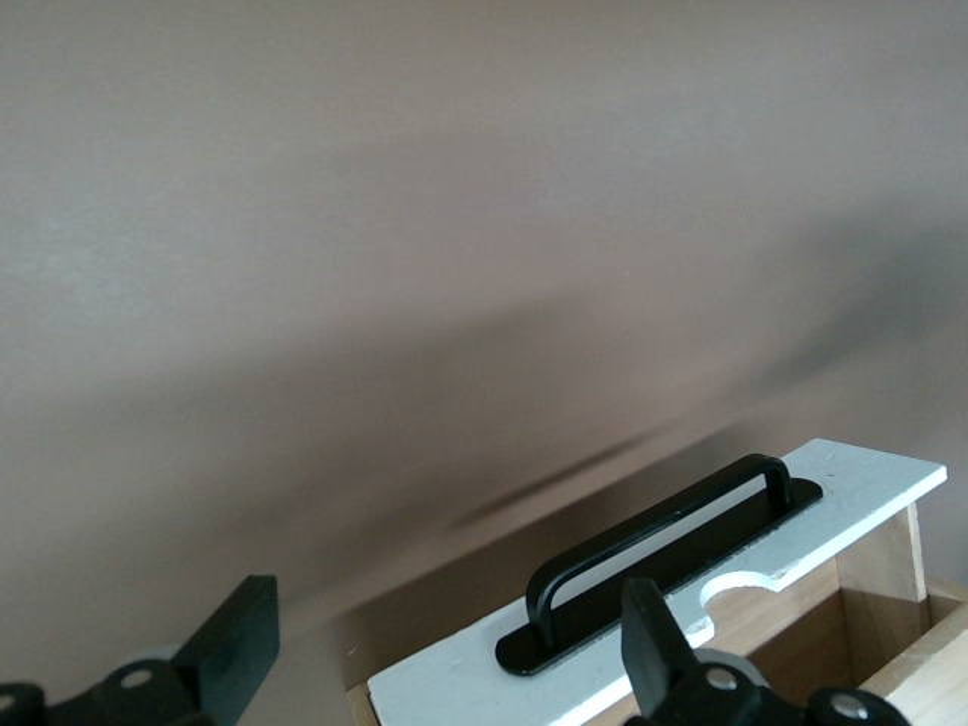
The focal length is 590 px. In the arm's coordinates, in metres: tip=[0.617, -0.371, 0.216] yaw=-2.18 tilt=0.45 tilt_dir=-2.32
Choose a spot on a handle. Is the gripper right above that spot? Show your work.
Handle: at (577, 560)
Where the gripper would land: (319, 426)
Error right in the image: about 0.094 m
Error up in the image: about -0.048 m
Image right, in the arm's axes = (cos(yaw), sin(yaw)) = (cos(-2.18), sin(-2.18)) = (-0.572, -0.820)
Image up, in the arm's axes = (-sin(yaw), cos(yaw)) = (0.820, -0.572)
Move = error right * image right + error up * image up = 0.094 * (-0.572, -0.820) + (-0.048) * (0.820, -0.572) = (-0.093, -0.050) m
Goal = tip + move = (0.617, -0.371) + (-0.093, -0.050) = (0.524, -0.421) m
Distance to move = sqrt((-0.093)^2 + (-0.050)^2) = 0.106 m
Lined up (within 0.02 m)? 0.106 >= 0.02, so no
